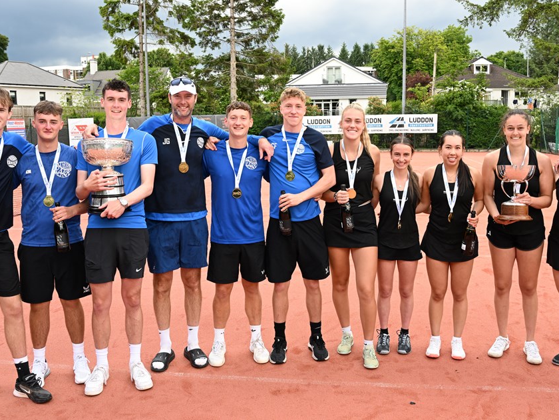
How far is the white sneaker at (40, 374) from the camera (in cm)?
452.7
